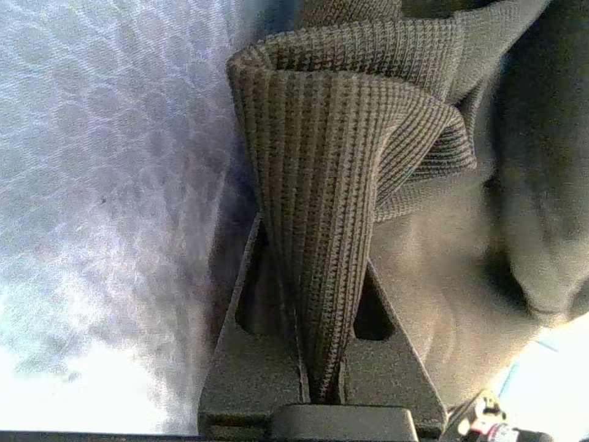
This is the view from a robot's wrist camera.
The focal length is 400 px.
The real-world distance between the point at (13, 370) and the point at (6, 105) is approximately 6.1 centimetres.
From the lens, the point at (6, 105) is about 7.2 centimetres away.
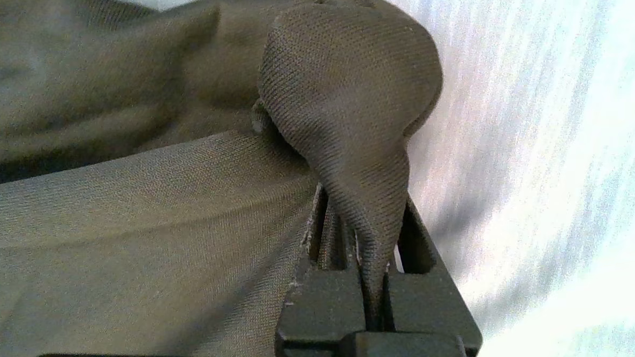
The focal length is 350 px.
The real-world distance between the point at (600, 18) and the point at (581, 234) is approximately 7.4 centimetres.
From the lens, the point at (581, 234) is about 12.3 centimetres away.
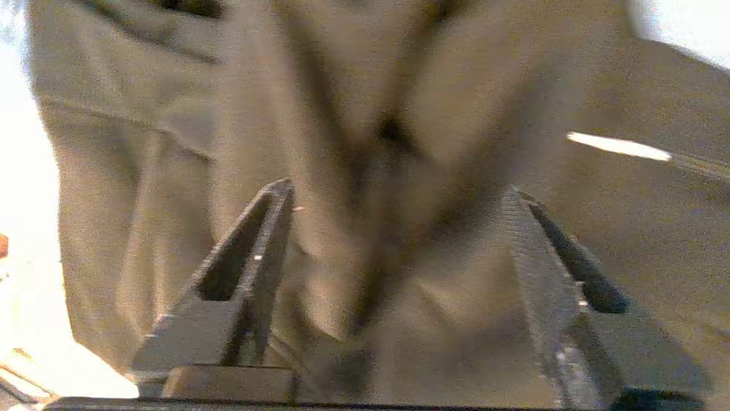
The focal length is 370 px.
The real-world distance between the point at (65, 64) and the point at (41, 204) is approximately 12.3 centimetres.
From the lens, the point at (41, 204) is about 29.0 centimetres away.
